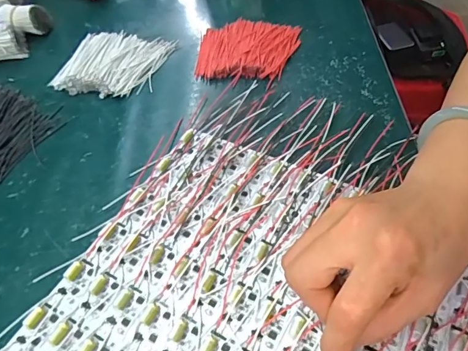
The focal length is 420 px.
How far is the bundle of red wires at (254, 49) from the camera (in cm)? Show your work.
Edge pixels: (198, 49), (297, 49)
Physical size ~ 11.0 cm
Apparent size = 297 - 198 = 99 px
Depth = focal length * physical size / apparent size = 420 * 11.0 / 99 = 46.7 cm
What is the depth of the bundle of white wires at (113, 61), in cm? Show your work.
Edge pixels: (49, 84), (177, 44)
Physical size ~ 14.8 cm
Apparent size = sqrt((177 - 49)**2 + (84 - 44)**2) = 134 px
Depth = focal length * physical size / apparent size = 420 * 14.8 / 134 = 46.4 cm
